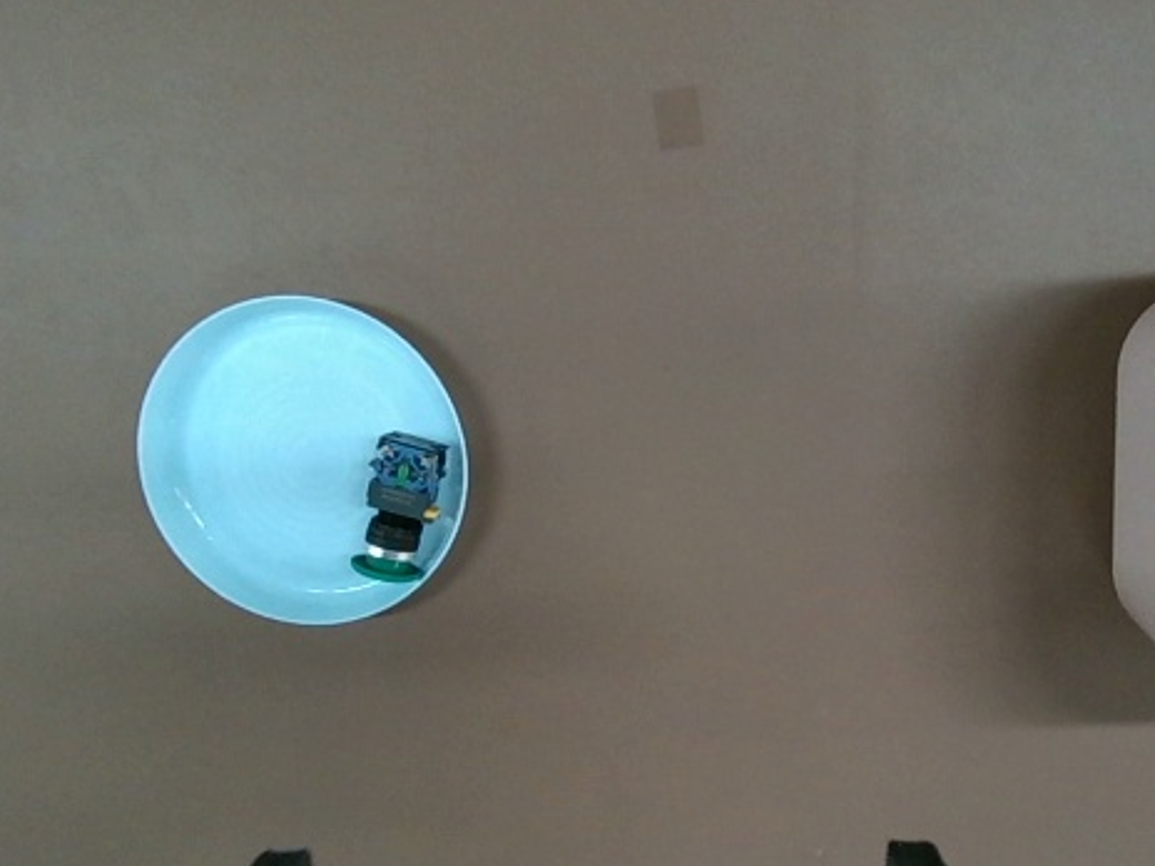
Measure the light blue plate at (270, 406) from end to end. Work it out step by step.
Physical size ≈ 18.4 cm
Endpoints: (302, 297), (302, 623)
Size in pixels = 623 - 297 = 326 px
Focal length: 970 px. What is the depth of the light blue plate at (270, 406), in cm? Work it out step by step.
Depth = focal length * physical size / size in pixels = 970 * 18.4 / 326 = 54.7 cm
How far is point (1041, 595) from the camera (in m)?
0.548
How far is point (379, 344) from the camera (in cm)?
52.9
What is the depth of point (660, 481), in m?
0.543
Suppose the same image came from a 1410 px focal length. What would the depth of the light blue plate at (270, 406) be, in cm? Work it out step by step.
Depth = focal length * physical size / size in pixels = 1410 * 18.4 / 326 = 79.6 cm
